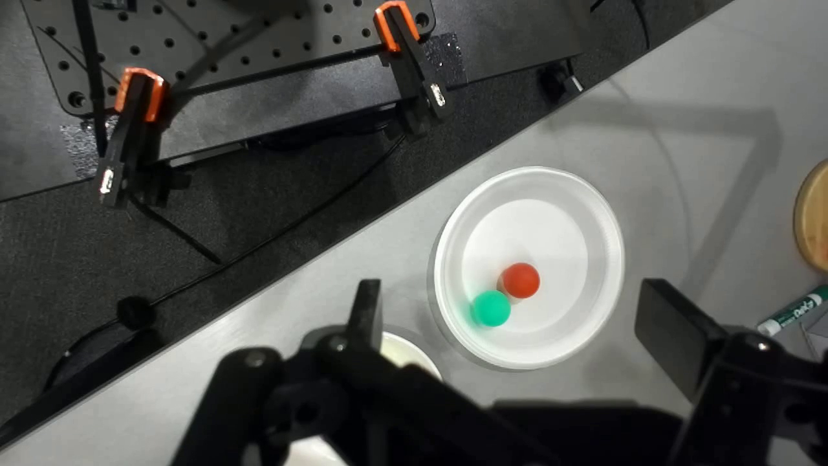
which is smaller irl, the plate seen at <556, 226> or the green ball seen at <491, 309>
Format: JSON
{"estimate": "green ball"}
which way must the plate seen at <556, 226> travel sideways to end up centred in the photo? Format: JSON
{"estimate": "left"}
With respect to the green ball seen at <491, 309>, what is the relative position of the plate seen at <556, 226> along the camera's left/right, up/down and forward/back axes? Measure in centimetres. Count right and down and forward as positive. Format: JSON
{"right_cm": 8.0, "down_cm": -8.7, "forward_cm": 4.3}
Is the red ball seen at <521, 280> less broad than 8 cm? Format: JSON
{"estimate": true}
